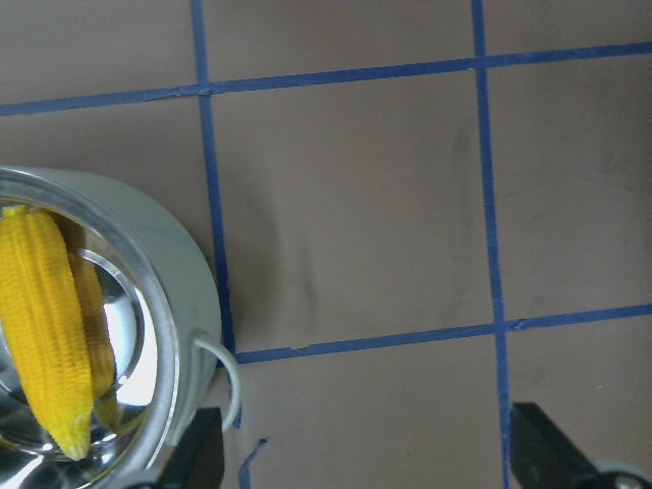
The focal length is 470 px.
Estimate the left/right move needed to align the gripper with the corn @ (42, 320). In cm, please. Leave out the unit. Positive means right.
-20.8
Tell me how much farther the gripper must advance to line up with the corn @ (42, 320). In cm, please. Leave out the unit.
15.8
